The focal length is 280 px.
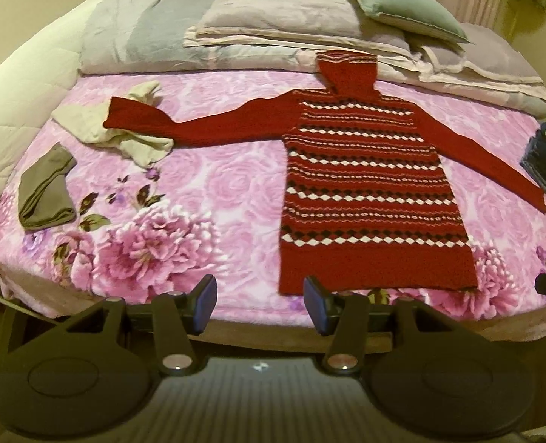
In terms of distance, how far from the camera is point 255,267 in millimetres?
486

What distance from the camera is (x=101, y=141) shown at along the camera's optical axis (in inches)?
24.23

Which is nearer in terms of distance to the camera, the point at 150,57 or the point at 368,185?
the point at 368,185

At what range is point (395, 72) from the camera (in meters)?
0.758

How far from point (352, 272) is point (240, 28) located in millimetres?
770

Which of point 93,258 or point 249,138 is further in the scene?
point 249,138

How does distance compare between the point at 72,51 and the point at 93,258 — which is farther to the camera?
the point at 72,51

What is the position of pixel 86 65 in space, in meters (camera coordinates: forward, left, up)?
(0.791, 0.722, 0.611)

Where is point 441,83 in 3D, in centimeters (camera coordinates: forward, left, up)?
(74.8, -58.4, 46.4)

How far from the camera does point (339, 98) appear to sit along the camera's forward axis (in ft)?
2.354

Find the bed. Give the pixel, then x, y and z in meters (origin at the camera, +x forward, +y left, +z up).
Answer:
(175, 183), at (0.586, 0.212, 0.084)

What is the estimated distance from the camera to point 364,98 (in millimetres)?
718

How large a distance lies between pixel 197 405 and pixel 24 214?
73.0 cm

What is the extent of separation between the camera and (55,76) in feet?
2.285

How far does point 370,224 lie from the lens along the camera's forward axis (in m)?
0.518

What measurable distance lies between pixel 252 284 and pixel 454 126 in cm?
76.5

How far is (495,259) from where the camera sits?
481 millimetres

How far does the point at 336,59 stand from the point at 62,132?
0.899 m
